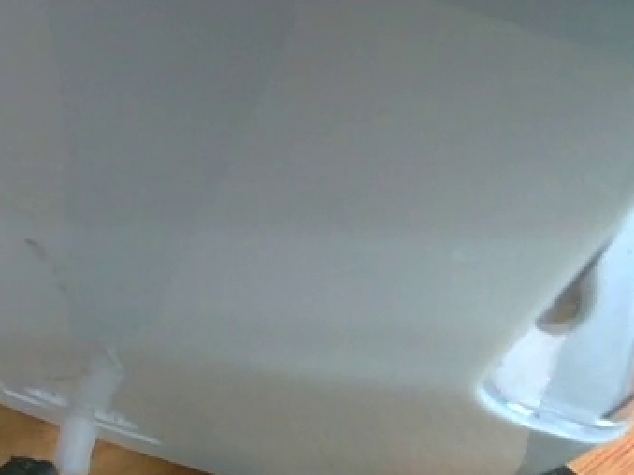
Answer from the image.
(1) In this picture, how far from the camera is the spot at pixel 444,432?
Solution: 8.0 centimeters.
(2) Does the spot at pixel 522,374 lie beyond 10 centimeters of the camera? Yes or no?
Solution: No.
(3) What's the length of the vector from the spot at pixel 311,141 to the spot at pixel 373,165?
Solution: 0.5 centimeters.
(4) Less than 3 centimeters between the lens and the spot at pixel 470,416? Yes or no?
Solution: No.
(5) Quick one: how much further out is the spot at pixel 116,365 than the spot at pixel 373,165?
Solution: 3.6 centimeters.
(6) What is the depth value of the spot at pixel 311,141?
Solution: 5.2 centimeters.
(7) What's the range from the camera to the spot at pixel 403,103?
Solution: 4.8 centimeters.
(8) What is the Euclidean distance between the spot at pixel 403,103 and the spot at pixel 522,374?
Solution: 3.5 centimeters.
